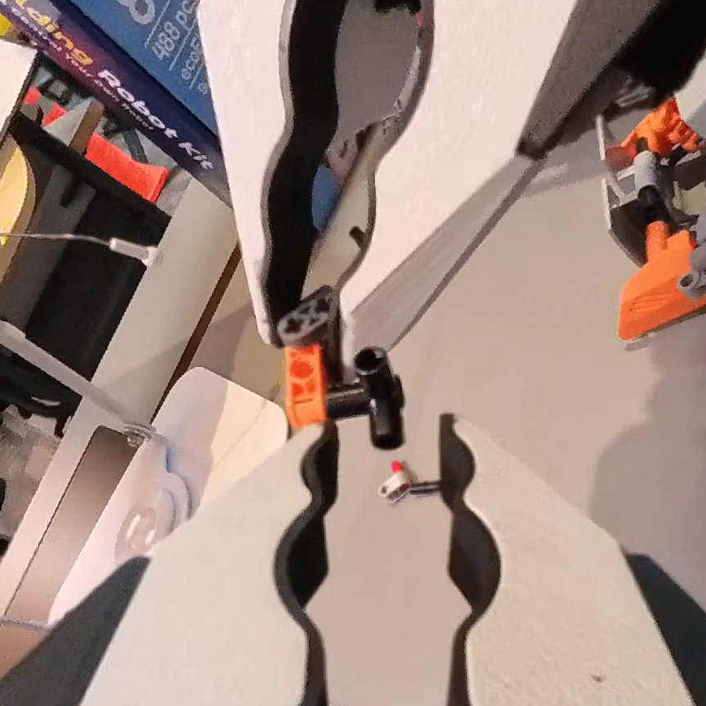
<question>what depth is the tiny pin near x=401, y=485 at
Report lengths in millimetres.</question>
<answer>Approximately 288 mm.</answer>
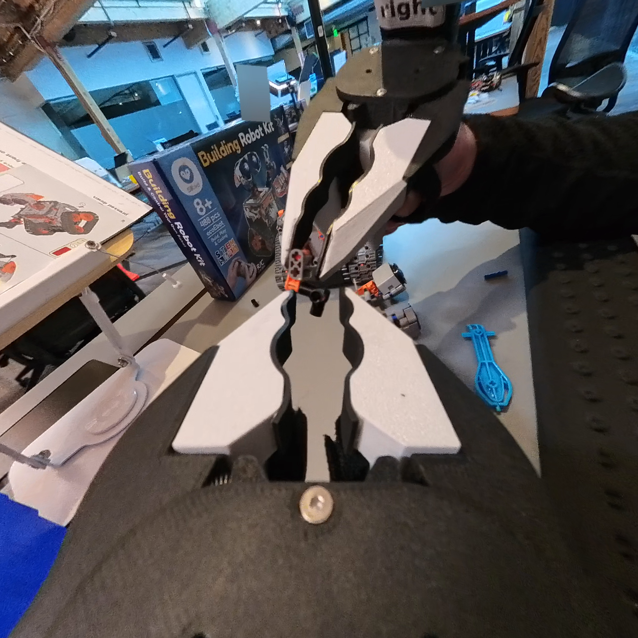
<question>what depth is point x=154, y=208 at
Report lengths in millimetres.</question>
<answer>Approximately 377 mm.</answer>
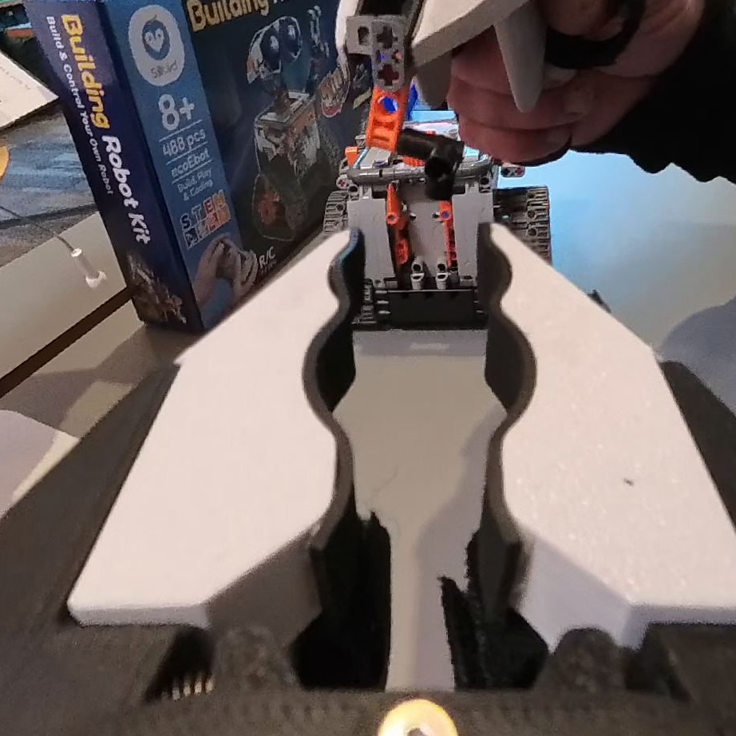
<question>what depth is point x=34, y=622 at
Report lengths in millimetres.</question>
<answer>Approximately 68 mm.</answer>
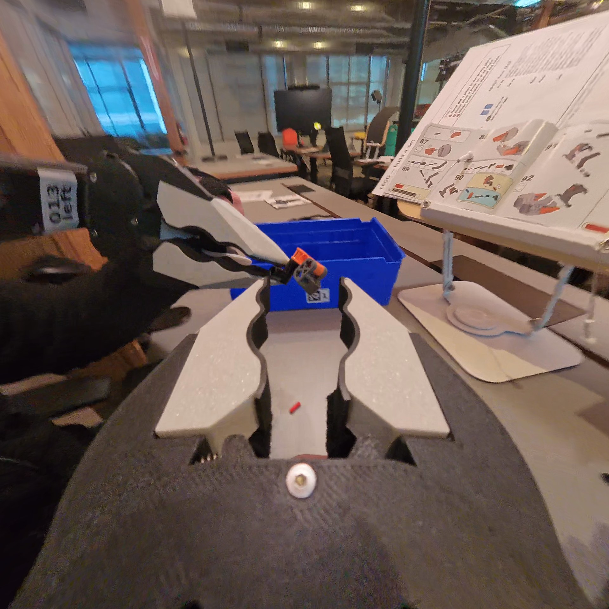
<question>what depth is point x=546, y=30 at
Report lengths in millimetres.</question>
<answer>Approximately 353 mm.</answer>
